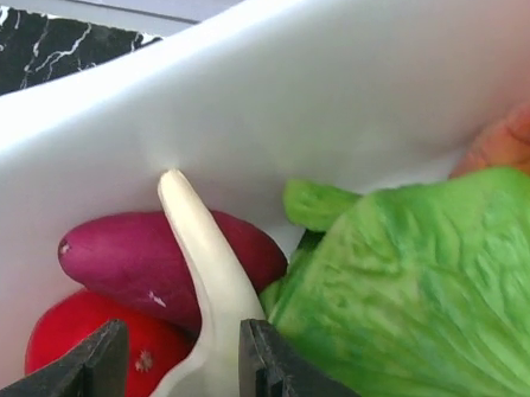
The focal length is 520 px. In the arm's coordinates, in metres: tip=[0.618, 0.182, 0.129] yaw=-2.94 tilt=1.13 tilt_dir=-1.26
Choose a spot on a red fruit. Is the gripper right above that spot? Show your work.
Red fruit: at (71, 320)
Spot straight below the gripper: (192, 333)
Gap right in the picture ≈ -0.050 m
Gap up in the picture ≈ 0.008 m
Picture right, in the arm's axes = (cos(yaw), sin(yaw)) = (cos(-2.94), sin(-2.94)) = (-0.980, -0.200)
Picture up, in the arm's axes = (-sin(yaw), cos(yaw)) = (0.200, -0.980)
Move = gap right · picture right + gap up · picture up = -0.050 · (-0.980, -0.200) + 0.008 · (0.200, -0.980) = (0.051, 0.002) m
Target = tip + move = (0.618, 0.182) + (0.051, 0.002) = (0.669, 0.184) m
Distance to move = √(0.051² + 0.002²) = 0.051 m
Lined up (within 0.02 m)? 0.051 ≥ 0.02, so no
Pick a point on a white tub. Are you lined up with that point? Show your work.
White tub: at (337, 83)
Spot straight below the gripper: (192, 333)
Gap right in the picture ≈ 0.048 m
Gap up in the picture ≈ 0.068 m
Picture right, in the arm's axes = (cos(yaw), sin(yaw)) = (cos(-2.94), sin(-2.94)) = (-0.980, -0.200)
Picture up, in the arm's axes = (-sin(yaw), cos(yaw)) = (0.200, -0.980)
Move = gap right · picture right + gap up · picture up = 0.048 · (-0.980, -0.200) + 0.068 · (0.200, -0.980) = (-0.033, -0.076) m
Target = tip + move = (0.618, 0.182) + (-0.033, -0.076) = (0.585, 0.106) m
Distance to move = √((-0.033)² + (-0.076)²) = 0.083 m
Lined up (within 0.02 m)? 0.083 ≥ 0.02, so no
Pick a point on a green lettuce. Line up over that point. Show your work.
Green lettuce: at (480, 288)
Spot straight below the gripper: (192, 333)
Gap right in the picture ≈ 0.077 m
Gap up in the picture ≈ 0.005 m
Picture right, in the arm's axes = (cos(yaw), sin(yaw)) = (cos(-2.94), sin(-2.94)) = (-0.980, -0.200)
Picture up, in the arm's axes = (-sin(yaw), cos(yaw)) = (0.200, -0.980)
Move = gap right · picture right + gap up · picture up = 0.077 · (-0.980, -0.200) + 0.005 · (0.200, -0.980) = (-0.074, -0.020) m
Target = tip + move = (0.618, 0.182) + (-0.074, -0.020) = (0.544, 0.162) m
Distance to move = √((-0.074)² + (-0.020)²) = 0.077 m
Already lined up (within 0.02 m)? 0.077 ≥ 0.02, so no
